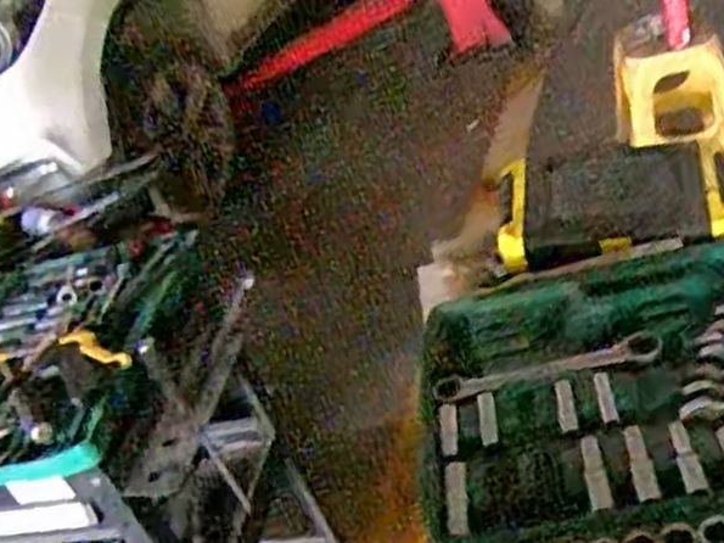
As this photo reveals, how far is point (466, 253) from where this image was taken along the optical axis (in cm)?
105.7

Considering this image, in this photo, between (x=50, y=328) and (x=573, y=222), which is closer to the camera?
(x=573, y=222)

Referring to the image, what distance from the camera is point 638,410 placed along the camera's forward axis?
736mm

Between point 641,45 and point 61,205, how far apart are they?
1.502 m

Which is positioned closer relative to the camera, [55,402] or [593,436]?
[593,436]

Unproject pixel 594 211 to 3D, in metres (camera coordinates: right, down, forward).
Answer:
(0.254, -0.066, 0.952)

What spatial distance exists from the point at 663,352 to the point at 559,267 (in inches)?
6.87

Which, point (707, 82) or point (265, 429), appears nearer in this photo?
point (265, 429)

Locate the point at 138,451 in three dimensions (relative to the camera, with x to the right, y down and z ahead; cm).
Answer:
(-28.4, 22.8, 113.2)

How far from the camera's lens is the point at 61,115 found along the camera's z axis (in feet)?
7.989

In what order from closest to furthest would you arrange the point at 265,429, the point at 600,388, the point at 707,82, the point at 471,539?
the point at 471,539 → the point at 600,388 → the point at 265,429 → the point at 707,82

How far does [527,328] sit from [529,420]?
5.21 inches

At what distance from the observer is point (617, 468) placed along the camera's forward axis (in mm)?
698

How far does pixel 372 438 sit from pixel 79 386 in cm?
65.7

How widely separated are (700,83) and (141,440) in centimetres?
175.0

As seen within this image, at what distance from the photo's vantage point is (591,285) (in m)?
0.887

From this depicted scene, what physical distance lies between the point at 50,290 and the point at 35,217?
562 millimetres

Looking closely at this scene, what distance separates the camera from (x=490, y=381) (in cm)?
83.3

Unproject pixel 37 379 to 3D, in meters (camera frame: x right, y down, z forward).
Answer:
(-0.405, 0.135, 1.119)

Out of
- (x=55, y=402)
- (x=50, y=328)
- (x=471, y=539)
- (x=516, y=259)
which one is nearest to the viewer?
(x=471, y=539)

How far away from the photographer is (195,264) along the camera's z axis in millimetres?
1178

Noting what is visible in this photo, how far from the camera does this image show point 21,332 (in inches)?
48.58

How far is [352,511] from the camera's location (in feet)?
5.405
